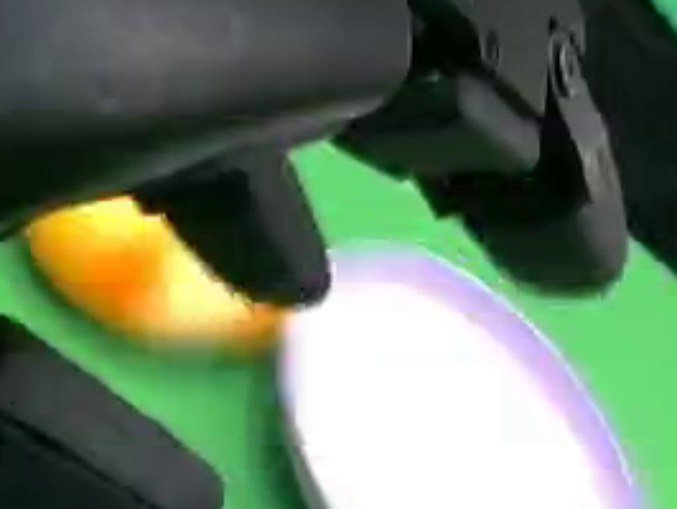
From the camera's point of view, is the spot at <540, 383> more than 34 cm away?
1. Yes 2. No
1
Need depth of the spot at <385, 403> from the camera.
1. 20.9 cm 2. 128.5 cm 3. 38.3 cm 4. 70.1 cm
3
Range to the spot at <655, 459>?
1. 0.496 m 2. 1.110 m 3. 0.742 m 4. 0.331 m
1
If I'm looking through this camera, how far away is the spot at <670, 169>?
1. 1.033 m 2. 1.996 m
1
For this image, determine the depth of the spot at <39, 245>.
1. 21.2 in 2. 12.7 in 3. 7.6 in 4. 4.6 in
2
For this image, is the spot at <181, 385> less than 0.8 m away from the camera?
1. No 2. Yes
2
